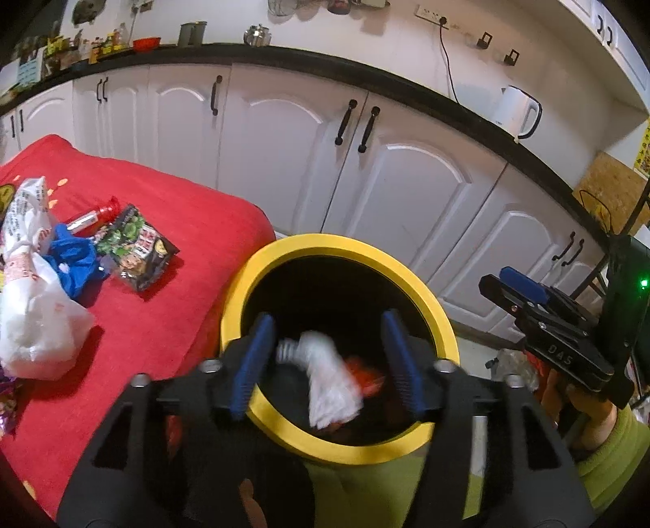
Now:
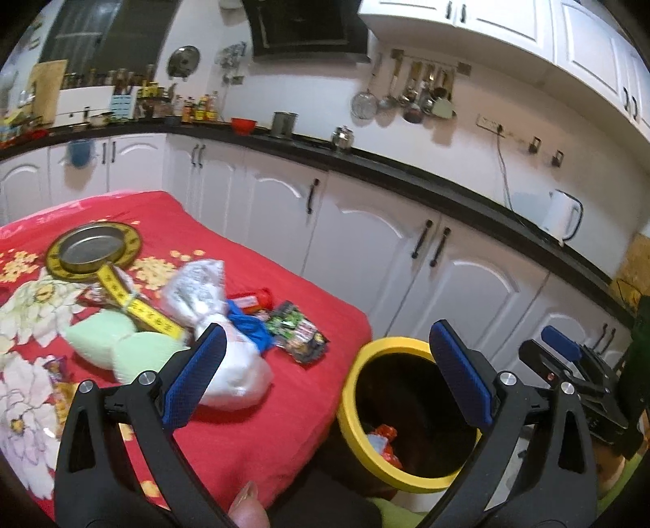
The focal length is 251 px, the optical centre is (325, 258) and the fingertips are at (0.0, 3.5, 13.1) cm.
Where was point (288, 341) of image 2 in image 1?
[120, 261]
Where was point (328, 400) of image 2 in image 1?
[182, 343]
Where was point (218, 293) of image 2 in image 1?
[38, 219]
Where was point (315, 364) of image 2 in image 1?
[159, 288]
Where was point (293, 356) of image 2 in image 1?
[127, 282]
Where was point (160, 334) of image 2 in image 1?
out of view
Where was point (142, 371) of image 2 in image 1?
out of view
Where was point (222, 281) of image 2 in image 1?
[43, 202]
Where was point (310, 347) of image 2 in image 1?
[149, 265]
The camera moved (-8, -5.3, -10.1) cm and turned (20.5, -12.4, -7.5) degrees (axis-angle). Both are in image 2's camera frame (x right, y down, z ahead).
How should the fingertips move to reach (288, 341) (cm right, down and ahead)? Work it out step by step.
Match in image 1: (120, 261)
Lens distortion: too large to triangulate
Depth ~ 26.2 cm
Right of the camera ~ -4.0 cm
Down from the camera ~ 9.1 cm
Offset = (right, down, depth) - fingertips = (-4.0, 9.1, 26.2) - (0.0, 3.5, 13.1) = (-4.0, 5.6, 13.1) cm
Between the fingers? no
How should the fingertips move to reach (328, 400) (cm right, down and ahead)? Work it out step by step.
Match in image 1: (182, 343)
Lens distortion: too large to triangulate
Depth ~ 23.3 cm
Right of the camera ~ 0.3 cm
Down from the camera ~ 15.0 cm
Offset = (right, down, depth) - fingertips = (0.3, 15.0, 23.3) - (0.0, 3.5, 13.1) = (0.3, 11.5, 10.2) cm
Between the fingers? no
